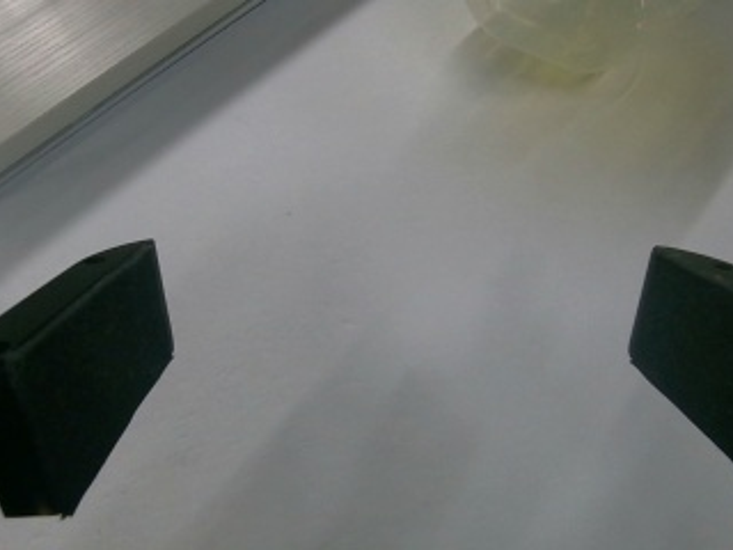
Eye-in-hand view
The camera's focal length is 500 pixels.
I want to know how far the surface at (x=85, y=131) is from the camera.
0.20 metres.
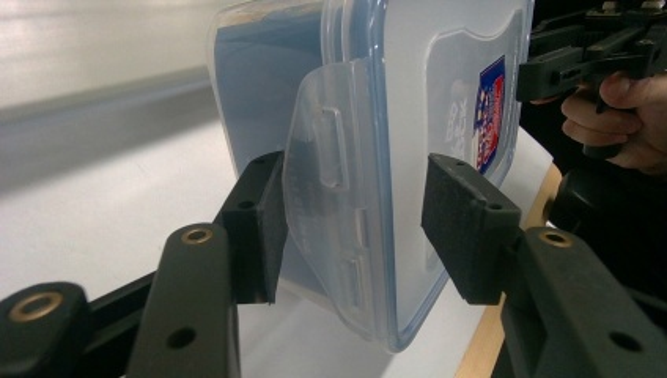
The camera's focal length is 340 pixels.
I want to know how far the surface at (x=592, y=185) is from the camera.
0.40 metres.
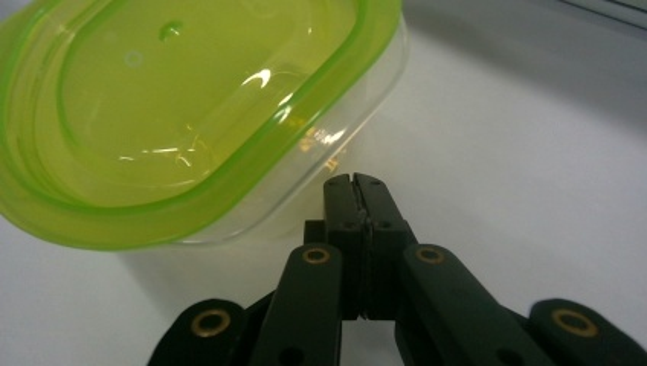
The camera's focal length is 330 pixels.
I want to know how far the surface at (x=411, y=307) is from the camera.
0.07 metres.
